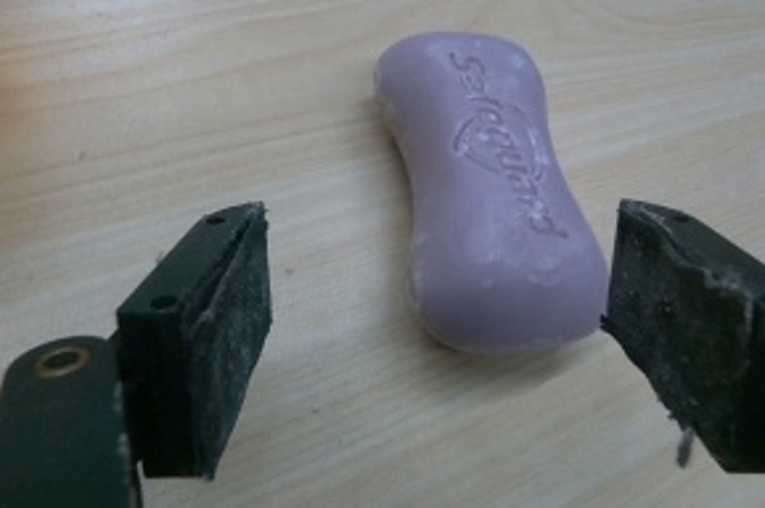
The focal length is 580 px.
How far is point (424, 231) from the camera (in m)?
0.140
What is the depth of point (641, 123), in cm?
21.1
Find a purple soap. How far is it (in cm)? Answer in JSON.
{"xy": [506, 257], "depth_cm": 13.0}
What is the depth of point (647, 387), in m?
0.157
